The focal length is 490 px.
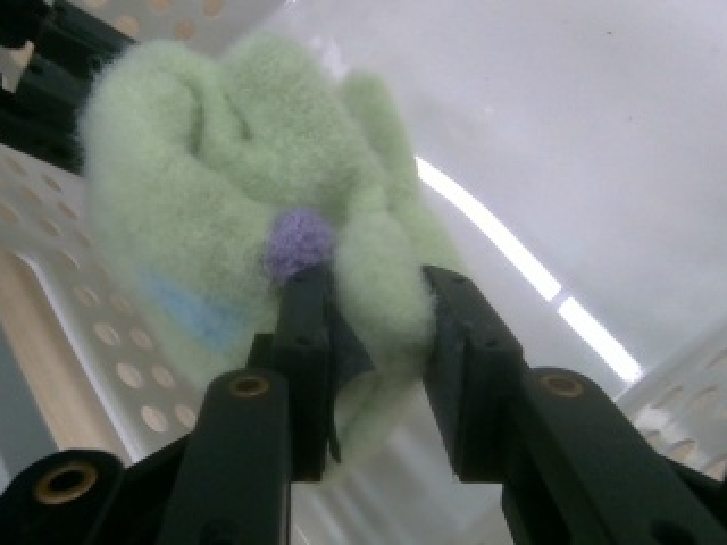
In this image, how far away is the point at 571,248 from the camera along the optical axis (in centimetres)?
15.6

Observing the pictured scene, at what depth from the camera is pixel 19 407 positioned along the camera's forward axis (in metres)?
0.10

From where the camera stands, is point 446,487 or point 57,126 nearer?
point 57,126

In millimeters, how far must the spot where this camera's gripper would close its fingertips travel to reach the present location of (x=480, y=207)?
71

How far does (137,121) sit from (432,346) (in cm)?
6.3

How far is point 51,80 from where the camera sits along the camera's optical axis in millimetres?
106

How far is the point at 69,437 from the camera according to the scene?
6.86 inches

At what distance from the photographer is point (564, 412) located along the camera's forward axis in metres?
0.06

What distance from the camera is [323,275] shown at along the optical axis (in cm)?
8.7

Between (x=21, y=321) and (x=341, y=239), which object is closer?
(x=341, y=239)

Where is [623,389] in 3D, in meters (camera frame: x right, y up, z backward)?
(0.073, -0.033, -0.144)

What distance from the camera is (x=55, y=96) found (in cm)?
10.5

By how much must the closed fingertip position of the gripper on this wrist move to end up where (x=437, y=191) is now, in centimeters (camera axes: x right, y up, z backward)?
(2.4, 3.6, -5.7)

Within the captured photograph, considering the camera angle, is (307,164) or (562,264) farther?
(562,264)

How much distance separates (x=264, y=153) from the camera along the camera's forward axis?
0.296 feet

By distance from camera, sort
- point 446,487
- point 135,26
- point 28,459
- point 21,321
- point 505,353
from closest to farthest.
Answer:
point 505,353, point 28,459, point 446,487, point 135,26, point 21,321

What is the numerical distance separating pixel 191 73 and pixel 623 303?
0.13m

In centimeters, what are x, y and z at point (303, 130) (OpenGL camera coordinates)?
(-1.1, 2.6, -9.0)

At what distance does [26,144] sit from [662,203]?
174mm

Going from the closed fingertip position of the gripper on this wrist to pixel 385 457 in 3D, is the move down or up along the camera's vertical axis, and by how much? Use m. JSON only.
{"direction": "down", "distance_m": 0.049}

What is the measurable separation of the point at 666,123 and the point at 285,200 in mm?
132

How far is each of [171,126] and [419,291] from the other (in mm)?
52

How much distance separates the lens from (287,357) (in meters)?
0.07

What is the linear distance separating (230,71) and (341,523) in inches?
5.14

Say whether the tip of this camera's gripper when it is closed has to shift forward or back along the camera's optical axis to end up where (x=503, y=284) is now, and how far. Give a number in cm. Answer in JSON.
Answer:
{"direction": "forward", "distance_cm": 4.5}

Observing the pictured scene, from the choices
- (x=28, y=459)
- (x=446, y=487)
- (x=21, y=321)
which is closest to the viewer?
(x=28, y=459)

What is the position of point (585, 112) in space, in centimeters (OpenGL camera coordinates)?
(7.1, 5.2, -16.5)
